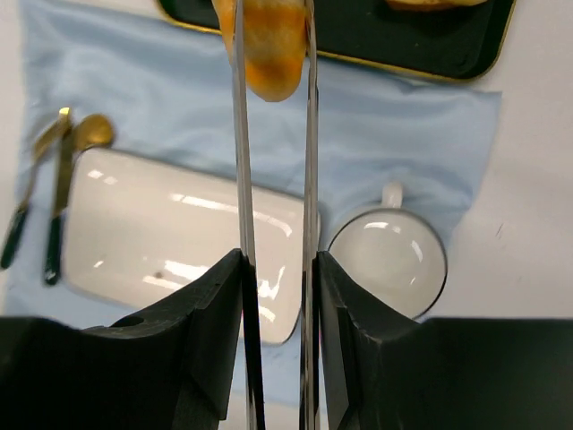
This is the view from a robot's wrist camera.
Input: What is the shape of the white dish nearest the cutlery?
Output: The dish is rectangular with rounded corners.
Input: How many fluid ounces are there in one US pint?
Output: 16 US fluid ounces
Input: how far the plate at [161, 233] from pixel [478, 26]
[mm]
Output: Around 358 millimeters.
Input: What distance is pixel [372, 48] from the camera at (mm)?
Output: Around 317 millimeters.
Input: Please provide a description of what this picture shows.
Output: A gripper with black fingers and long metallic strips is positioned above a blue cloth bearing a white dish, a white cup and some cutlery, with an orange and yellow object and part of a dark tray at the top.
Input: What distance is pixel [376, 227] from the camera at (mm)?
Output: Around 321 millimeters.
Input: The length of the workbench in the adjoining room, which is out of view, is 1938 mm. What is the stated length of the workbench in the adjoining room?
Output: The stated length of the workbench is 1938 mm.
